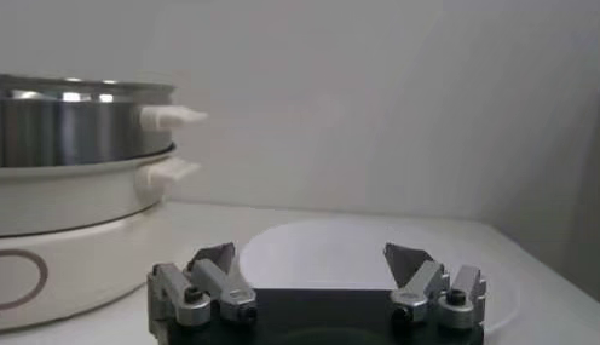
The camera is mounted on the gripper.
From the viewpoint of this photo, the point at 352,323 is fourteen centimetres away.
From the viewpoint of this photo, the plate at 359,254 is fifty-six centimetres away.
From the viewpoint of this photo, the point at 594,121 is seventy-five centimetres away.
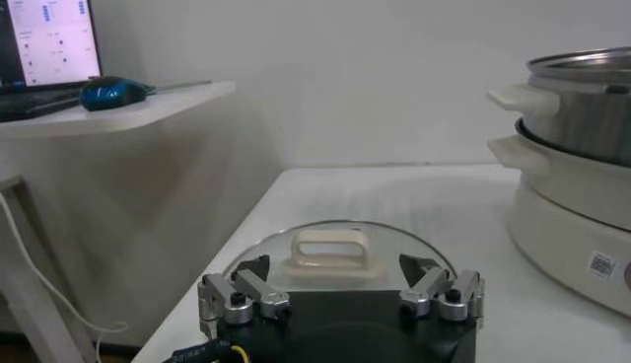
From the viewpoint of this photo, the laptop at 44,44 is sixty-five centimetres away.
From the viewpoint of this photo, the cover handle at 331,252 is thirty-seven centimetres away.
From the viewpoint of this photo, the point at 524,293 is thirty-four centimetres away.
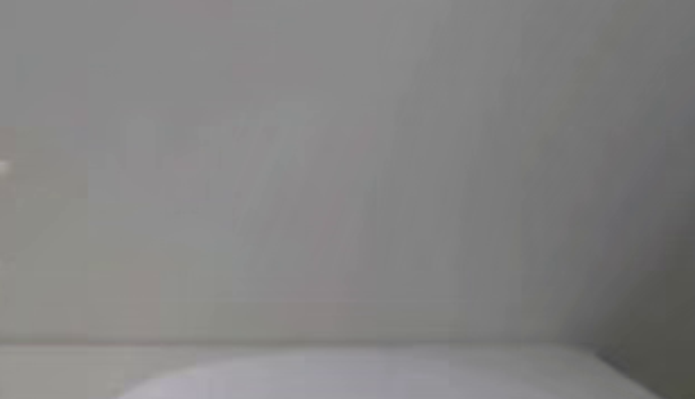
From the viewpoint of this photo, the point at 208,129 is seventy-two centimetres away.
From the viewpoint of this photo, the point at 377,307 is seventy-six centimetres away.
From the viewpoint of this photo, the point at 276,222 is seventy-four centimetres away.
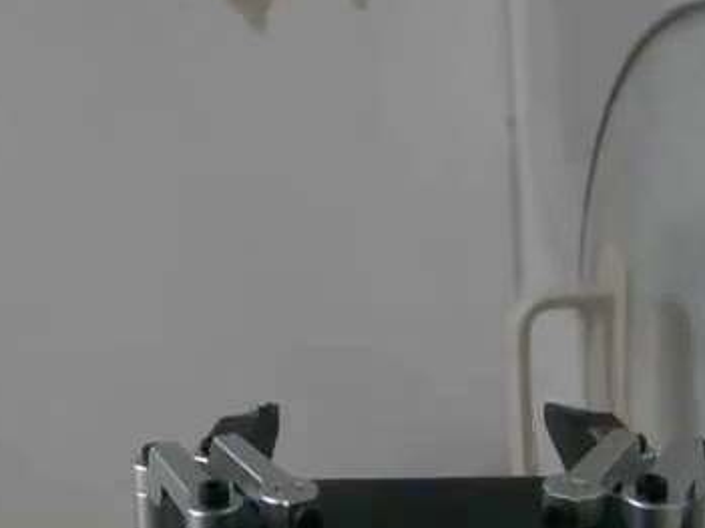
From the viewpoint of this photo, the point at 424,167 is sixty-four centimetres away.
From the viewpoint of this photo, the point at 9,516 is seventy centimetres away.
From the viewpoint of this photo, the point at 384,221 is sixty-five centimetres away.
